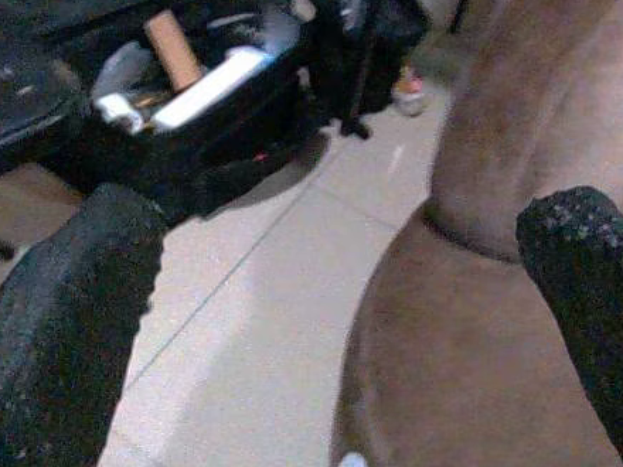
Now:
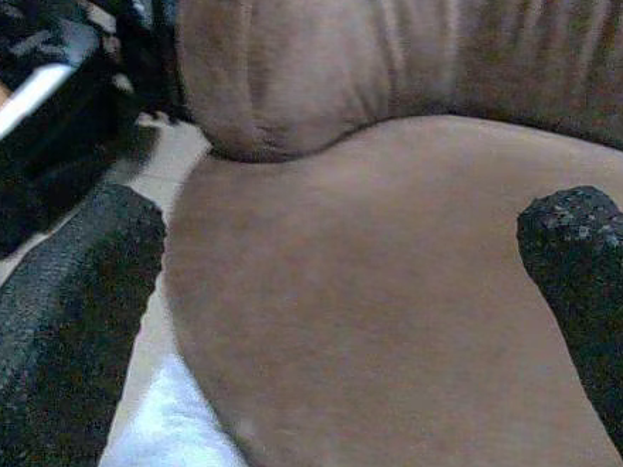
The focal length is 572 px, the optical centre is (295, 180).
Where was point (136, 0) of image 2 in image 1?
[346, 1]
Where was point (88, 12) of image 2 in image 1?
[297, 4]
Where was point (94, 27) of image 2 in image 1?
[297, 19]
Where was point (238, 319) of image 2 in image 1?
[453, 459]
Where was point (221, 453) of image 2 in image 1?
out of view
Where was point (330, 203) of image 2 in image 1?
hidden
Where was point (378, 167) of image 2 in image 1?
out of view
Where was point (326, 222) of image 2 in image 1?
[566, 367]
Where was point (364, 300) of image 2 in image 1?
out of view
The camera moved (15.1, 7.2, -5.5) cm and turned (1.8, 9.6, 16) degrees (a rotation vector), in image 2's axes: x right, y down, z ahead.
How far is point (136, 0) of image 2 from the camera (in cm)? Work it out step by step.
Match in image 1: (346, 1)
Lens distortion: small
With the camera's turn undone = (346, 1) rotated by (-1.8, -9.6, -16) degrees = (202, 26)
Parallax in x = 202 - 136 = 66 px
Pixels from centre = 202 - 295 = -93 px
Depth = (focal length * move right - pixels from centre * move ahead) / parallax = (572 * 15.1 - (-93) * (-5.5)) / 66 = (8637.2 - 511.5) / 66 = 8125.7 / 66 = 123.1 cm
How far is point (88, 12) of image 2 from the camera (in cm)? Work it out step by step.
Match in image 1: (297, 4)
Lens distortion: small
With the camera's turn undone = (297, 4) rotated by (-1.8, -9.6, -16) degrees = (155, 40)
Parallax in x = 155 - 88 = 67 px
Pixels from centre = 155 - 295 = -140 px
Depth = (focal length * move right - pixels from centre * move ahead) / parallax = (572 * 15.1 - (-140) * (-5.5)) / 67 = (8637.2 - 770) / 67 = 7867.2 / 67 = 117.4 cm
